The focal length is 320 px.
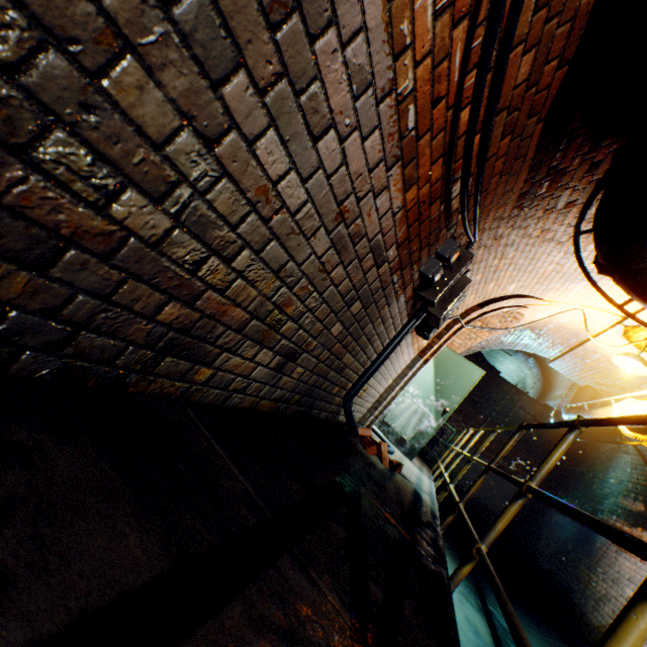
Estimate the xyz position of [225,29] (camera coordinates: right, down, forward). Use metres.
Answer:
(-0.20, -0.61, 0.67)

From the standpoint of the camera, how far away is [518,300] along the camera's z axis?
16.1 feet

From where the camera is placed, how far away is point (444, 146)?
1.56 metres

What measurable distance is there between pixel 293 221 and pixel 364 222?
0.46 meters

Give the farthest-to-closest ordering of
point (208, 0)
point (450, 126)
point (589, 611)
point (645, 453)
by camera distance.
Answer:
point (645, 453), point (589, 611), point (450, 126), point (208, 0)

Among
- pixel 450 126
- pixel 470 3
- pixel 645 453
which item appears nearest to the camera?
pixel 470 3

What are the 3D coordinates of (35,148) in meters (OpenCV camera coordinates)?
(-0.51, -0.31, 0.58)

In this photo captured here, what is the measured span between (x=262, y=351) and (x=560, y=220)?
330 cm

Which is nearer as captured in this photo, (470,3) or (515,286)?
(470,3)

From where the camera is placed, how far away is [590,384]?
733 cm

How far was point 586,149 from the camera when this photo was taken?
234 centimetres

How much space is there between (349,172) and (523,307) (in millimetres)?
4976

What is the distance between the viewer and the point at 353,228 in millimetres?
1475

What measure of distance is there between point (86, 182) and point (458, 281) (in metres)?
2.90

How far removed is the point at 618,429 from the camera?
4934 millimetres

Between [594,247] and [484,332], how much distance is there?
13.2 feet

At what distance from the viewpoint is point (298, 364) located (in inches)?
77.8

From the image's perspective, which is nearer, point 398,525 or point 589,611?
point 398,525

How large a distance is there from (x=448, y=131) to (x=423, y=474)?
17.8ft

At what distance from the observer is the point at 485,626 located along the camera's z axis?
474 cm

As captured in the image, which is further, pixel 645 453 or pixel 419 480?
pixel 645 453

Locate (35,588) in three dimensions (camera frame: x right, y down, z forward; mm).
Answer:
(-433, 400, 487)

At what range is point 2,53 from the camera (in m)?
0.49
